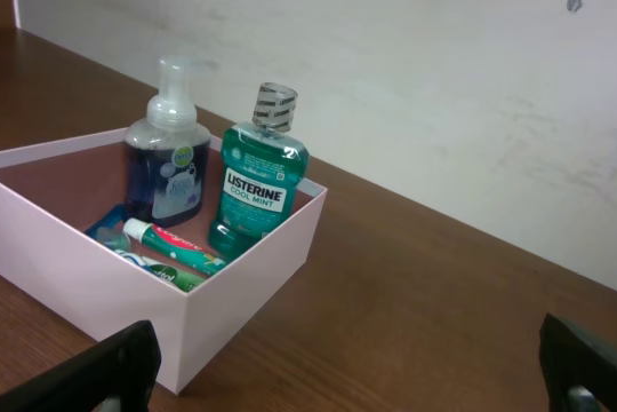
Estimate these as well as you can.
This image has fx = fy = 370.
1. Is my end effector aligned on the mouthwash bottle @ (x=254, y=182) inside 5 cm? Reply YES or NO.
NO.
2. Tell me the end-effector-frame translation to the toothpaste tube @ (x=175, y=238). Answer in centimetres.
Using the gripper's own axes, the move from the fingertips to the toothpaste tube @ (x=175, y=238) is 15.3 cm to the left, 10.2 cm down and 23.0 cm forward.
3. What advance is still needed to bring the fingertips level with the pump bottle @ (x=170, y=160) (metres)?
0.257 m forward.
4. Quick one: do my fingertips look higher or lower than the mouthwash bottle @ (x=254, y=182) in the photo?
The fingertips are lower in the photo.
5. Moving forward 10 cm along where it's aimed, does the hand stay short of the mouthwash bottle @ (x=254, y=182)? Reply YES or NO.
YES.
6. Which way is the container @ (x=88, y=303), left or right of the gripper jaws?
The container @ (x=88, y=303)? left.
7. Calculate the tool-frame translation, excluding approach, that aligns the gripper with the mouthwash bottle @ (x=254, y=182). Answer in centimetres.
Move 7.3 cm to the left and 4.5 cm down.
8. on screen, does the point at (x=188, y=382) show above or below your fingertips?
In the image, the point at (x=188, y=382) is below the fingertips.
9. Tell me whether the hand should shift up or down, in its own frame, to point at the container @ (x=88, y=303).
In the gripper frame, the vertical direction toward the container @ (x=88, y=303) is down.
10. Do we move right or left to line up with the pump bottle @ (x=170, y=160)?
Left, judging by the image.
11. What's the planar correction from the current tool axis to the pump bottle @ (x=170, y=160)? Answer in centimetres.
To line the gripper up with the pump bottle @ (x=170, y=160) in its own frame, it should move 15.6 cm to the left and 3.4 cm down.
